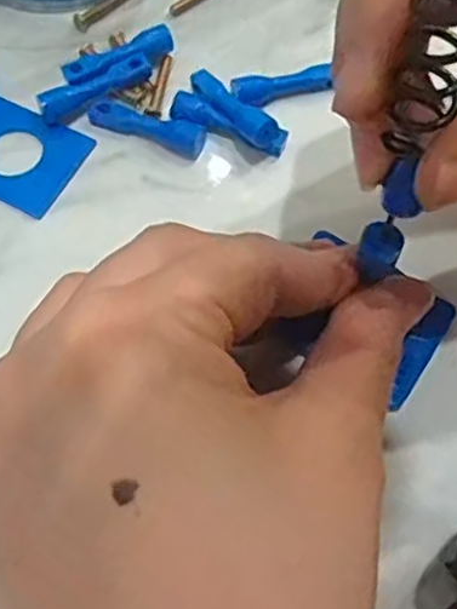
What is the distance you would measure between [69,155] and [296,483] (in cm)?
13.7

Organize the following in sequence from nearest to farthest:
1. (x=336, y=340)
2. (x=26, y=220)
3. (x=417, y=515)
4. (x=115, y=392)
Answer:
1. (x=115, y=392)
2. (x=336, y=340)
3. (x=417, y=515)
4. (x=26, y=220)

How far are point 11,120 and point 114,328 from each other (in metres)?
0.13

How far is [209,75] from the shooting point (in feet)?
0.79

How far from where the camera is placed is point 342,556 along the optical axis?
140 millimetres

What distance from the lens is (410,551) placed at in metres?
0.19

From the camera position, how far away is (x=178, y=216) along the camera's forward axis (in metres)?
0.23

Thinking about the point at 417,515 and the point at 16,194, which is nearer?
the point at 417,515

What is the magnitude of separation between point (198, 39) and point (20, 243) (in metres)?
0.09

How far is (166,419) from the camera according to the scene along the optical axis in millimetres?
129

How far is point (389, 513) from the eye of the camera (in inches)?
7.74

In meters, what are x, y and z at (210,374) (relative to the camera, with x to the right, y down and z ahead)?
(-0.003, 0.012, 0.137)

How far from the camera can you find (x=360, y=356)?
16.9cm

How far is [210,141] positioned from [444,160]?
11.7 centimetres

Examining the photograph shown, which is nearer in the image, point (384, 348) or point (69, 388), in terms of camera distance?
point (69, 388)

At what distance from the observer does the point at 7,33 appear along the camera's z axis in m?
0.26

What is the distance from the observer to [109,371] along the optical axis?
0.421 feet

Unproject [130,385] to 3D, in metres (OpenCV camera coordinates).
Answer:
(-0.016, 0.013, 0.128)

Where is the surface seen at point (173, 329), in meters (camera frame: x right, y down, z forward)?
(-0.009, 0.004, 0.135)

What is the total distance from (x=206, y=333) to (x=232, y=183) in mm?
105

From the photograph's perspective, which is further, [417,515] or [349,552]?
[417,515]

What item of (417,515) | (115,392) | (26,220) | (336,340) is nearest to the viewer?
(115,392)
